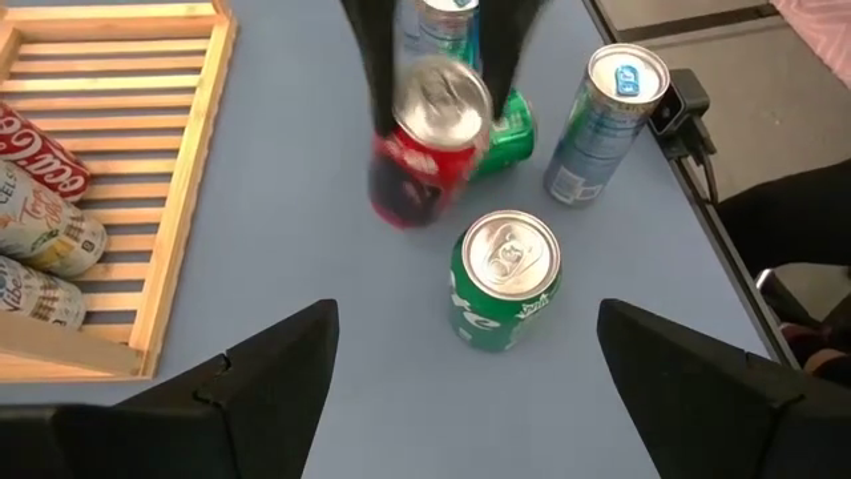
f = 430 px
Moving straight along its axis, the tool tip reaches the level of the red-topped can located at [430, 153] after 5.0in.
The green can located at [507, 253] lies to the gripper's right.
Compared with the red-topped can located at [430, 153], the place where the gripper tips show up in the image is lower.
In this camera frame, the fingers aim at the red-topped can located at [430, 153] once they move up.
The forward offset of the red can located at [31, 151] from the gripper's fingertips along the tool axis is 9.4in.
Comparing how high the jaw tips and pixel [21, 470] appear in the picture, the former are higher.
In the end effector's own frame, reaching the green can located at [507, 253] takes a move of 1.3in right, 1.4in down and 5.3in forward.
